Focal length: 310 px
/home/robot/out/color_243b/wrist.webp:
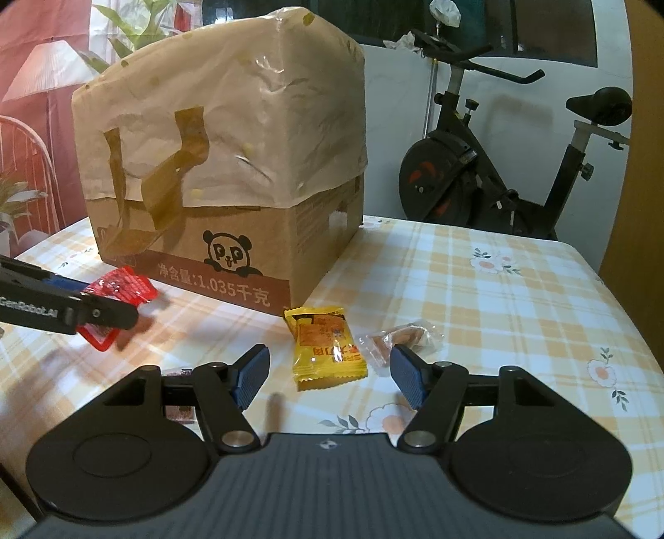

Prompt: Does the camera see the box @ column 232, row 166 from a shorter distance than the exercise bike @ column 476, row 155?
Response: Yes.

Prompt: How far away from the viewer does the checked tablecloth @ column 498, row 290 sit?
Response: ~10.1 inches.

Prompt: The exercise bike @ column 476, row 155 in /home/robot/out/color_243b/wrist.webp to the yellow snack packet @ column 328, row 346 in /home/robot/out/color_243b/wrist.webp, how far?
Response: ~44.1 inches.

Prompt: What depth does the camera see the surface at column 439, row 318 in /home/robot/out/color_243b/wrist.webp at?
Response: ~8.9 inches.

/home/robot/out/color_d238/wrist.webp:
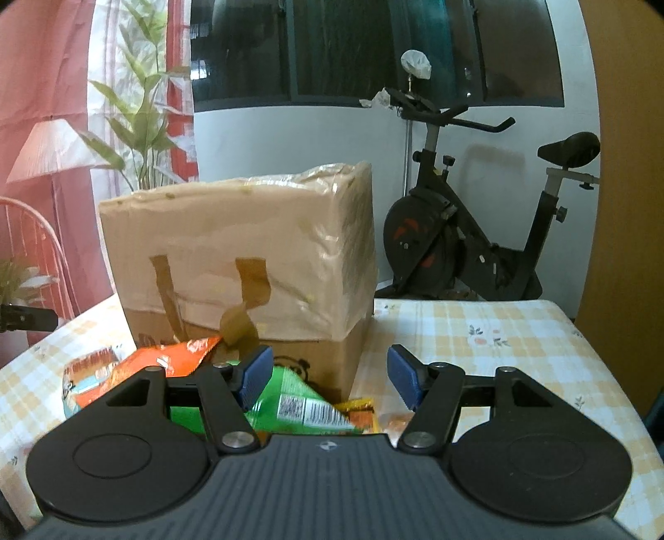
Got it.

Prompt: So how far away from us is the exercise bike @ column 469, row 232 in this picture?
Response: ~44.1 inches.

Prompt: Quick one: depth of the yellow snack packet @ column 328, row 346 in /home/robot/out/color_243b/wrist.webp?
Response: ~7.4 inches.

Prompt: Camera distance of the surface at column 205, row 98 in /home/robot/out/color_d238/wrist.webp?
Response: ~46.3 inches.

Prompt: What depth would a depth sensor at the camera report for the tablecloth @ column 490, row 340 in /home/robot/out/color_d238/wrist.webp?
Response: ~14.5 inches.

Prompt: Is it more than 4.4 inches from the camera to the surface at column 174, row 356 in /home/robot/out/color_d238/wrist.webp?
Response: Yes.

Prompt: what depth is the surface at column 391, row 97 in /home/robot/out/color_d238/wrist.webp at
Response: ~47.9 inches.

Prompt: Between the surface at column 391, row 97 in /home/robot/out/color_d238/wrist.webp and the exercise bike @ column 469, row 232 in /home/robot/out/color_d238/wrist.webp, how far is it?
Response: ~27.3 inches.

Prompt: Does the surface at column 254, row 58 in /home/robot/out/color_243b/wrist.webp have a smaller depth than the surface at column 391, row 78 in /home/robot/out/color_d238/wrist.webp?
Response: Yes.

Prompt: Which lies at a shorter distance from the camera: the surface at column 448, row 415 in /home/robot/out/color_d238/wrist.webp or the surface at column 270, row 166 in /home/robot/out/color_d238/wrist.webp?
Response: The surface at column 448, row 415 in /home/robot/out/color_d238/wrist.webp.

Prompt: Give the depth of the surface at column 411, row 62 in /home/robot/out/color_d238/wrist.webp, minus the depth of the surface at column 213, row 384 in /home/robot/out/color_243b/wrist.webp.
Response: 51.9 inches.

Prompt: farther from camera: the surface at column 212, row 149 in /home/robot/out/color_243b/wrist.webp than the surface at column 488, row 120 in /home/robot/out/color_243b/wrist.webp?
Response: No.

